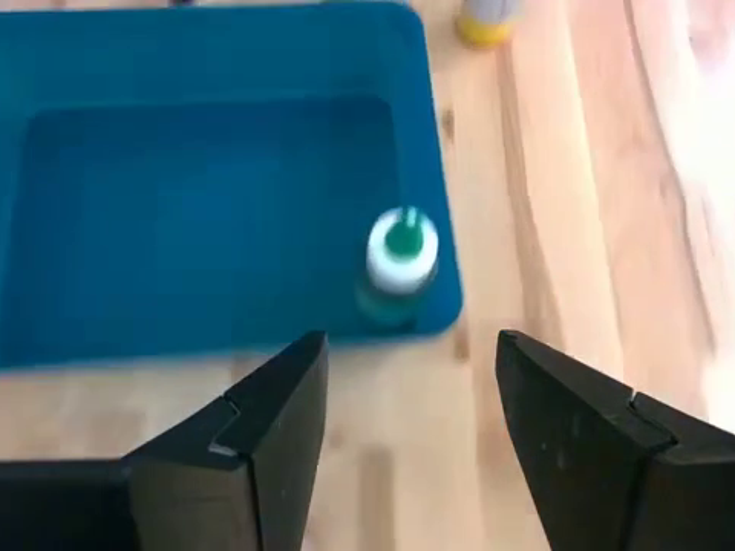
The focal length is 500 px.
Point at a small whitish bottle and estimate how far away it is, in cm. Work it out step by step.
Position in the image: (403, 239)
Edges: (367, 261), (433, 273)
Apparent span = √((433 - 367)² + (273 - 261)²) = 67 px
Physical span ≈ 2.6 cm
Depth = focal length × physical span / apparent span = 500 × 2.6 / 67 = 19.4 cm
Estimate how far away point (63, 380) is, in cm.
26.3
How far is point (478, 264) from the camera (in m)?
0.295
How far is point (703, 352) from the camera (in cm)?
28.5
